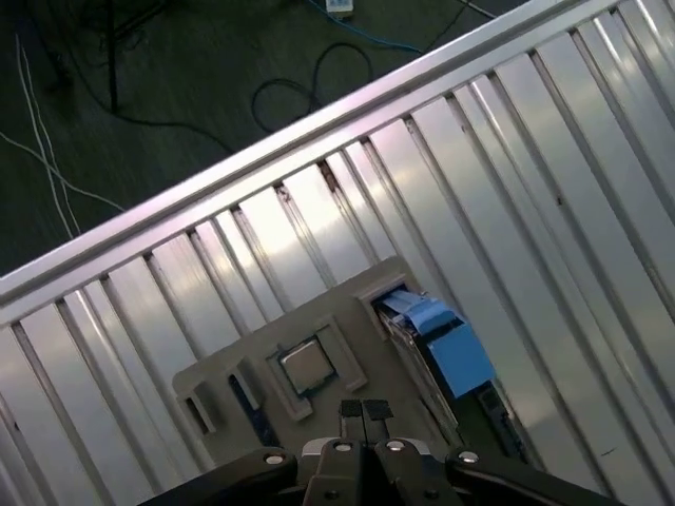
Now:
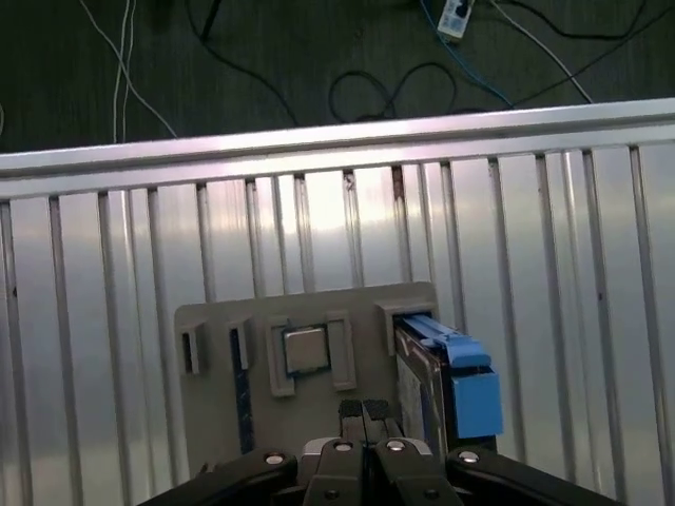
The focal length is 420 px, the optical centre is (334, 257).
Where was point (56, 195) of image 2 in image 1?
[17, 320]
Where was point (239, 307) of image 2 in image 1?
[230, 352]
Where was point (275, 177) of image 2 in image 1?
[213, 218]
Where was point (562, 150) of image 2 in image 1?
[467, 81]
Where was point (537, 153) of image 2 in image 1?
[445, 94]
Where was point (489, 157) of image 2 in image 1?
[403, 116]
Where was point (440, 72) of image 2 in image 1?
[346, 49]
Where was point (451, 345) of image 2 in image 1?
[414, 314]
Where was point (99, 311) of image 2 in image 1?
[102, 411]
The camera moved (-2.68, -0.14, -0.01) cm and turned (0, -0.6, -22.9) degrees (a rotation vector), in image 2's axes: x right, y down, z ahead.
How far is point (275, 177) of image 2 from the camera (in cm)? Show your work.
Match in image 1: (213, 218)
Lens distortion: small
Without the rotation = (213, 218) rotated by (0, 0.6, 22.9) degrees = (242, 175)
Disparity in x = 242 − 275 = -33 px
Pixels from centre = 242 − 334 = -92 px
Depth = (focal length × move right − pixels from centre × move ahead) ÷ disparity = (420 × (-2.68) − (-92) × (-0.01)) ÷ (-33) = (-1125.6 − 0.92) ÷ (-33) = -1126.52 ÷ (-33) = 34.1 cm
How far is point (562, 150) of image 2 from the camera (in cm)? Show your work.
Match in image 1: (467, 81)
Lens distortion: small
Without the rotation = (467, 81) rotated by (0, 0.6, 22.9) degrees = (530, 147)
Disparity in x = 530 − 562 = -32 px
Pixels from centre = 530 − 334 = 196 px
Depth = (focal length × move right − pixels from centre × move ahead) ÷ disparity = (420 × (-2.68) − 196 × (-0.01)) ÷ (-32) = (-1125.6 − (-1.96)) ÷ (-32) = -1123.64 ÷ (-32) = 35.1 cm
